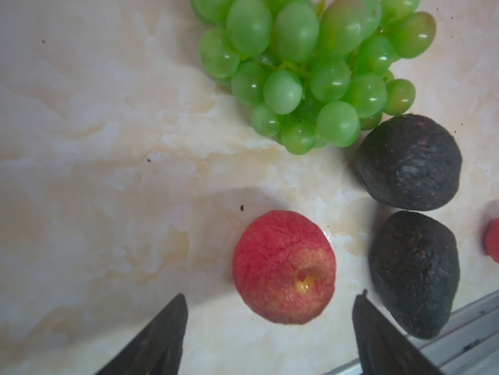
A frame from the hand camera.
Scanning sideways across the image, starting from which edge, left or right, would the avocado seen at (414,255) turn up later?
left
If you average the pixel positions of the avocado seen at (414,255) and the red peach seen at (285,261), is the result to the right or left of the red peach seen at (285,261)?
right
